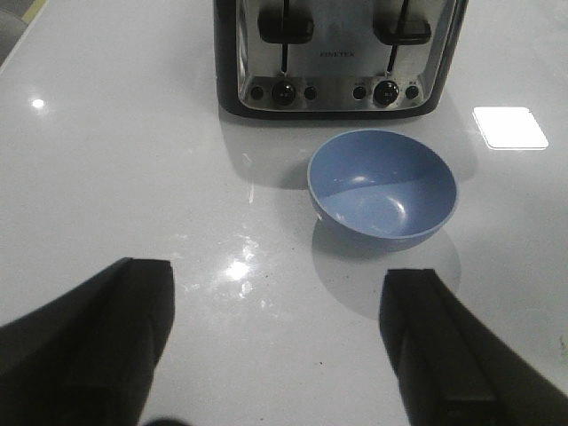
* **estimated depth of pixel (535, 226):** 43.4 centimetres
* **pixel (518, 319) z-depth:** 36.8 centimetres
* **pixel (271, 328) distance to camera:** 35.6 centimetres
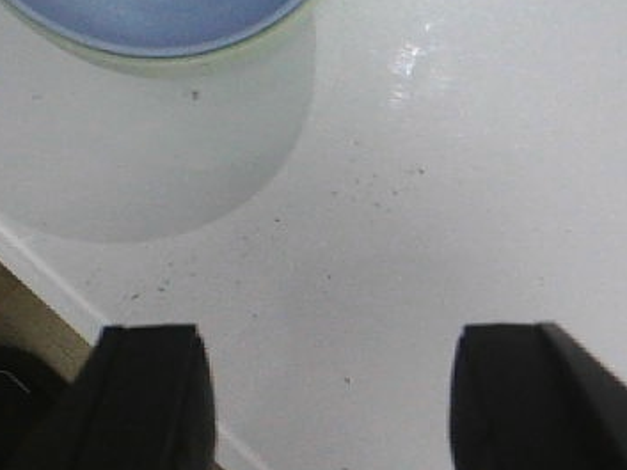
* **estimated depth of pixel (302, 447):** 30.9 centimetres
* **pixel (128, 13) z-depth:** 31.8 centimetres
* **pixel (64, 401) distance to camera:** 9.9 centimetres
